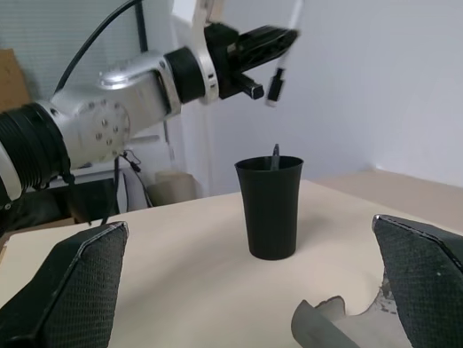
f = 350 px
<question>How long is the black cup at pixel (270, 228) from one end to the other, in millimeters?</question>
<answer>about 132 millimeters</answer>
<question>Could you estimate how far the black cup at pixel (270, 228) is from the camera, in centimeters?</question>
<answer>about 41 centimeters</answer>
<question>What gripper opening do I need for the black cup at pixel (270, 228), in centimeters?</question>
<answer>about 6 centimeters</answer>
